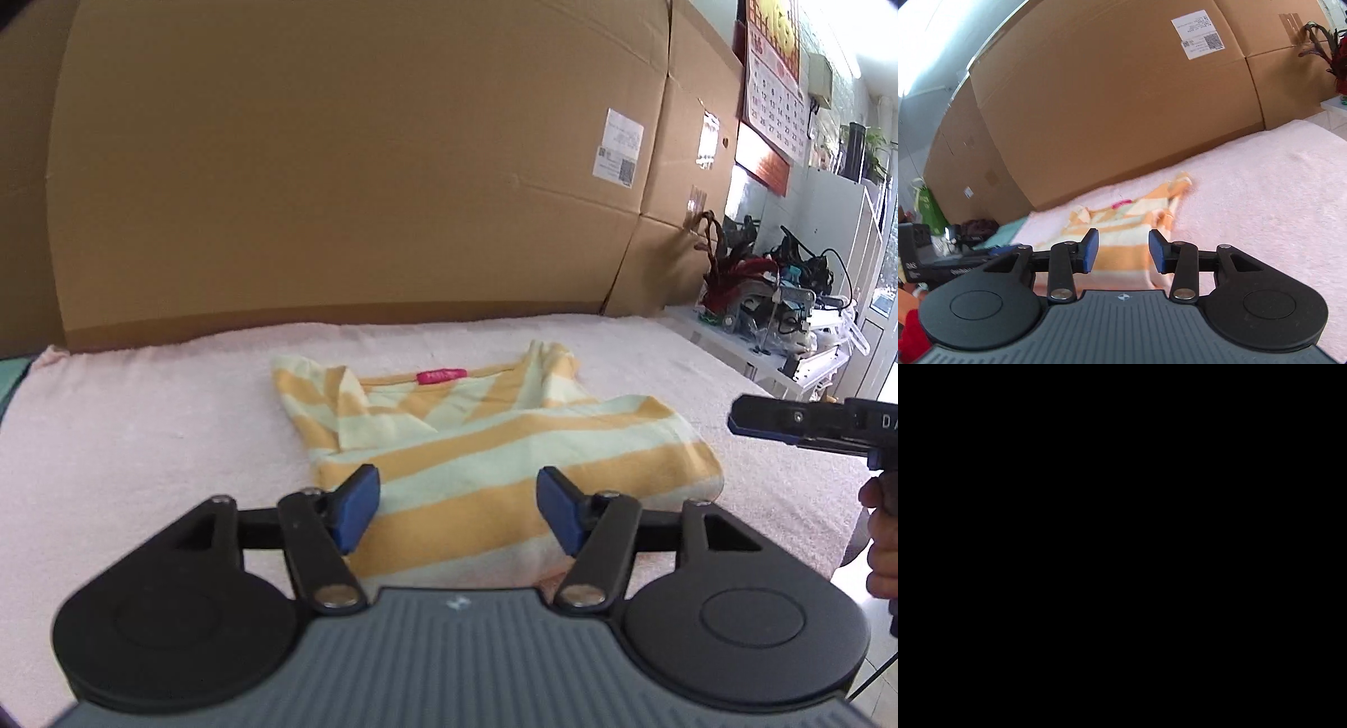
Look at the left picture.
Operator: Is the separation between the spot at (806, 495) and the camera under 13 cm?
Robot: Nope.
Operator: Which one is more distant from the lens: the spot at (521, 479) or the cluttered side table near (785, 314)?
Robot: The cluttered side table near (785, 314), I'd say.
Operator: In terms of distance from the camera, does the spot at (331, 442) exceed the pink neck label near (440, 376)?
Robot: Nope.
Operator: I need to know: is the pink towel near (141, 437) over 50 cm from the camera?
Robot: Nope.
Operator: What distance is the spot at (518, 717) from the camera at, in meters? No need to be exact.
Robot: About 0.04 m from the camera.
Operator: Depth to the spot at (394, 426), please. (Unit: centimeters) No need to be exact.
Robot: Around 25 cm.
